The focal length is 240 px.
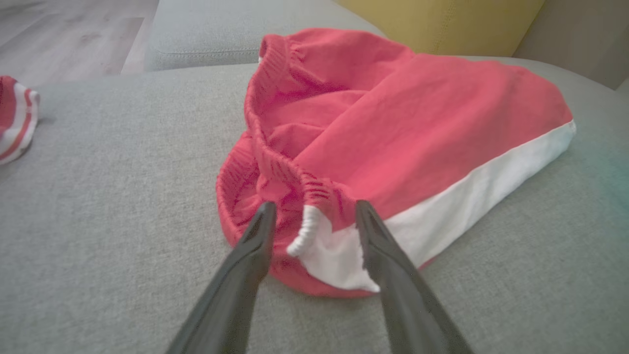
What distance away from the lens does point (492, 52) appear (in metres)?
0.578

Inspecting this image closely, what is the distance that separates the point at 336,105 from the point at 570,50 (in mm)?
729

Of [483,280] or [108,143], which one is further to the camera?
[108,143]

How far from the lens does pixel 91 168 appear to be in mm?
151

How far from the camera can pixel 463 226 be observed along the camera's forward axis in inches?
5.19

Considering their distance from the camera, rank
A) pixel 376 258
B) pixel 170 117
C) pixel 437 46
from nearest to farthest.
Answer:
pixel 376 258, pixel 170 117, pixel 437 46

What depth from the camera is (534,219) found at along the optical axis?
154 millimetres

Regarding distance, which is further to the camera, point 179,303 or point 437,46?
point 437,46

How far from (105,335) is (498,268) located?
19.2cm

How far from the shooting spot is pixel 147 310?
0.102m

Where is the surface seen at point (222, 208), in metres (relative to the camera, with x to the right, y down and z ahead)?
(-0.045, 0.010, 0.118)

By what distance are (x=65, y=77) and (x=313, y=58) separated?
4.617ft

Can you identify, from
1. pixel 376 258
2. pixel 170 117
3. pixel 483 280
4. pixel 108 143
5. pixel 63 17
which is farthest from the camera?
pixel 63 17

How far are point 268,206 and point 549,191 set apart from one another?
0.677ft

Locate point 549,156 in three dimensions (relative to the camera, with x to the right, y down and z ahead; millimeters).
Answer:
(177, -23, 174)

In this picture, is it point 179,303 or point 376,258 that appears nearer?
point 376,258

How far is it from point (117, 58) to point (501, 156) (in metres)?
1.622

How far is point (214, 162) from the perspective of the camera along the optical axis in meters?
0.161

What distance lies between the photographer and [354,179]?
0.134m

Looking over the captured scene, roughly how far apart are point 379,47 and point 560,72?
0.428 m

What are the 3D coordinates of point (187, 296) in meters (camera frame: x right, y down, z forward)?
(-0.057, 0.049, 0.107)

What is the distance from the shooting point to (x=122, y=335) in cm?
9.5

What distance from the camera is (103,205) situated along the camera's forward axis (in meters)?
0.133
